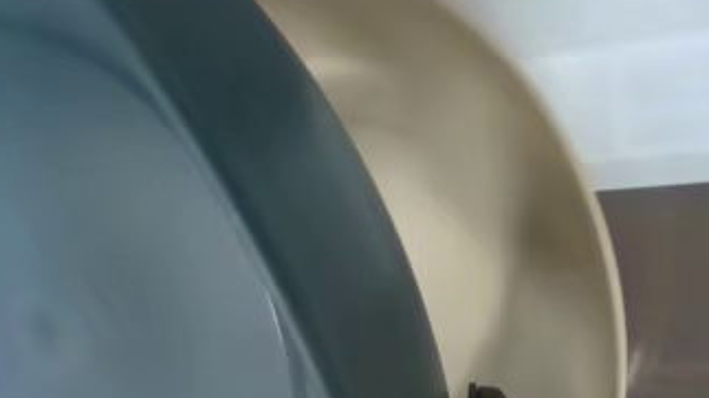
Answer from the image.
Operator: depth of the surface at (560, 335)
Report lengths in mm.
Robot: 204 millimetres
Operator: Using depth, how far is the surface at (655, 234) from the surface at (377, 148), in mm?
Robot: 90 millimetres
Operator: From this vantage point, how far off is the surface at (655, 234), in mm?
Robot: 201 millimetres
